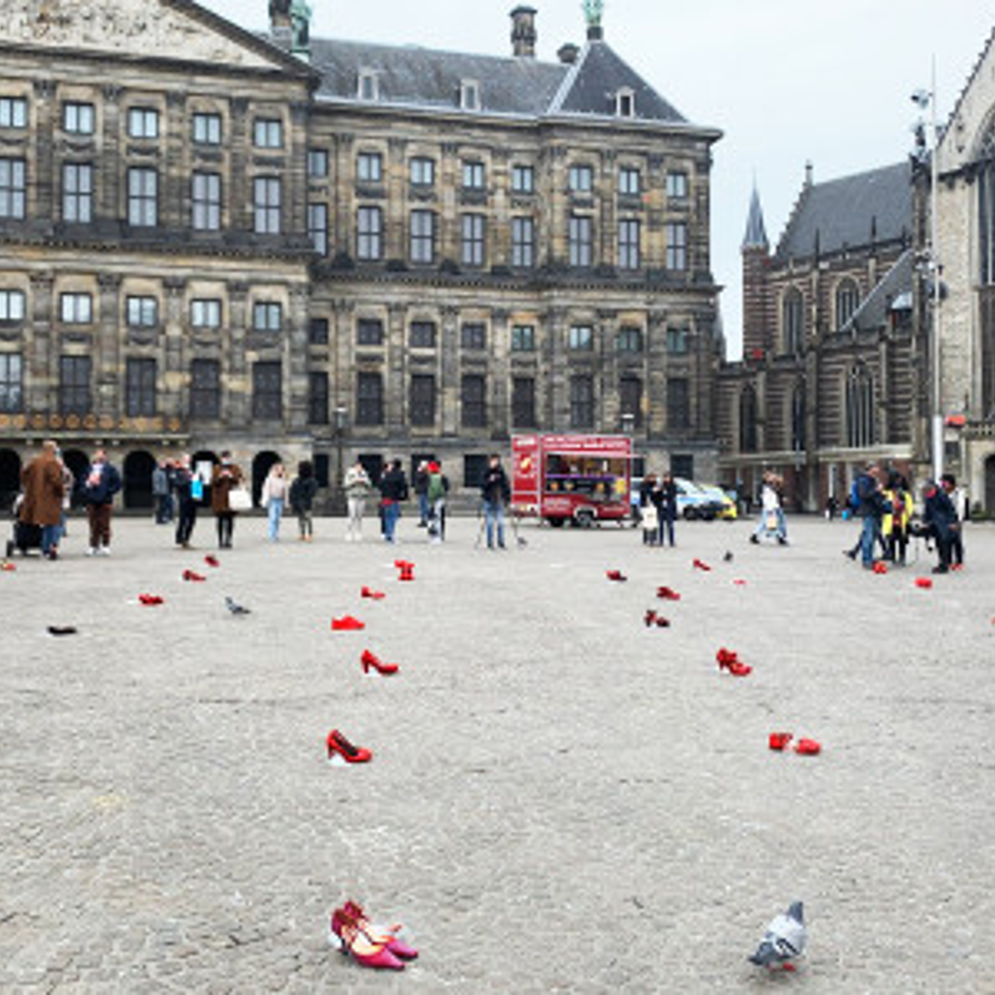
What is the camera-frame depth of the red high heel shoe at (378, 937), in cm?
397.5
